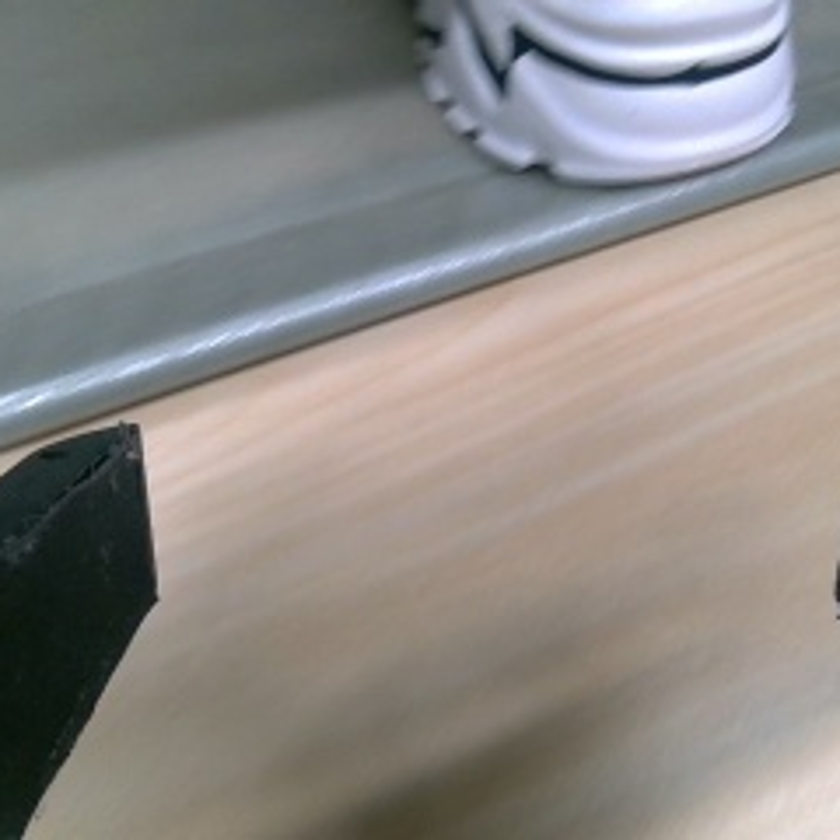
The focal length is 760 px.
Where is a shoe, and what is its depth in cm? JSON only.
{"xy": [614, 92], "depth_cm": 15.8}
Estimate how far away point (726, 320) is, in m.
0.169
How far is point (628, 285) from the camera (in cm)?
17.2
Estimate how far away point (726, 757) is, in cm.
12.7
